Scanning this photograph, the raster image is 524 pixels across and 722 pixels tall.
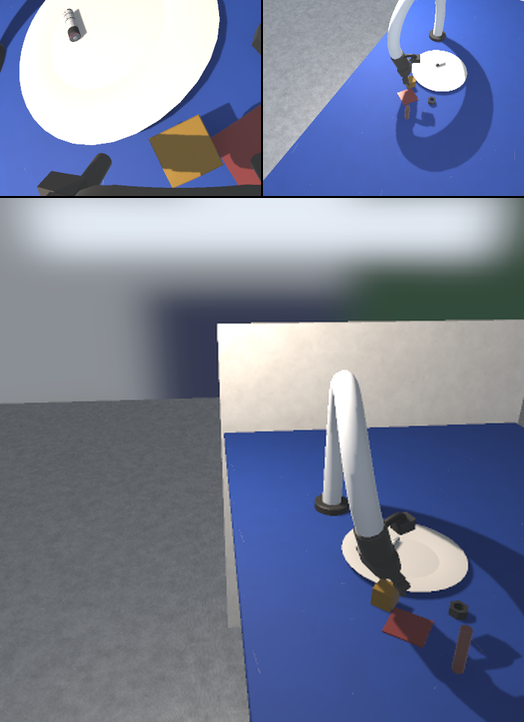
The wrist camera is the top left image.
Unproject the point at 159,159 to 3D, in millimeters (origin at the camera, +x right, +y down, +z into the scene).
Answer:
(19, 42, 121)

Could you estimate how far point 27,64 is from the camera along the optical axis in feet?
0.752

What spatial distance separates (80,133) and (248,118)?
0.523 ft

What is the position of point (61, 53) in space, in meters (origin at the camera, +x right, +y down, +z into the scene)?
(-0.091, -0.056, 0.220)

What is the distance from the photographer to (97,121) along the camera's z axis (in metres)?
0.174

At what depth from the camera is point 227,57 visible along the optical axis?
0.505 feet

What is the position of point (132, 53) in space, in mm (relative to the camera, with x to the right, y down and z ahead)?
(1, -45, 183)

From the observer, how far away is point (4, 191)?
0.771 ft

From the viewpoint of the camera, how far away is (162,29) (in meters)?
0.178

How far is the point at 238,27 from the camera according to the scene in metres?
0.155

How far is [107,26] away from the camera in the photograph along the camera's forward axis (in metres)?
0.202

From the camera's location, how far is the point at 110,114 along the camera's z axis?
0.561ft

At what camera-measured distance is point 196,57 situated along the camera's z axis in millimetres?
152
